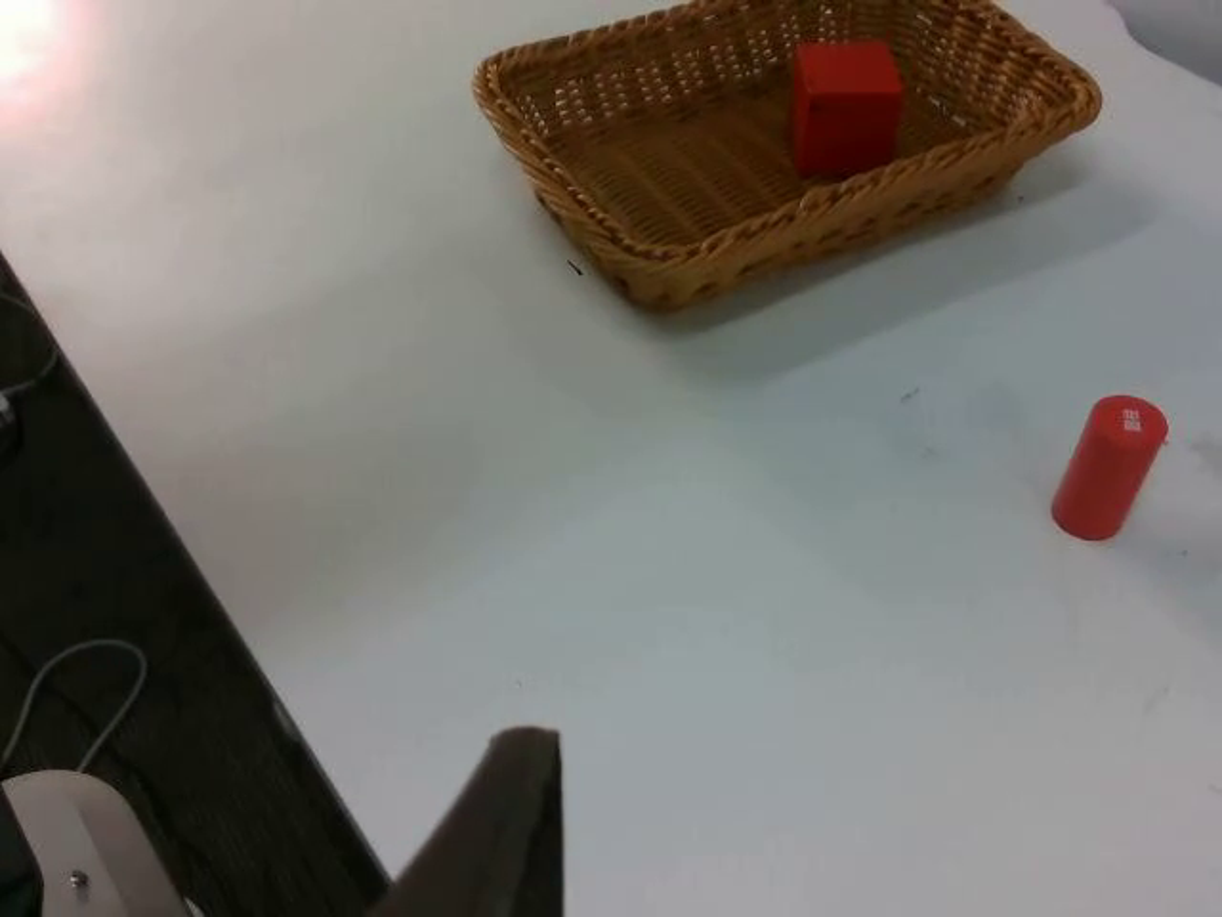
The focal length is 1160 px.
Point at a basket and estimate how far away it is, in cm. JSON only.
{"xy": [650, 258], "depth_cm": 52.2}
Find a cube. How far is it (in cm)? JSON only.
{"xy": [844, 107], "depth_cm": 59.5}
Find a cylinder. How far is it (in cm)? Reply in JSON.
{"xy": [1106, 469], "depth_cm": 45.8}
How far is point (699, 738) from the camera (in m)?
0.427
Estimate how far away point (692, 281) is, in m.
0.545
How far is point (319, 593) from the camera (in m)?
0.469
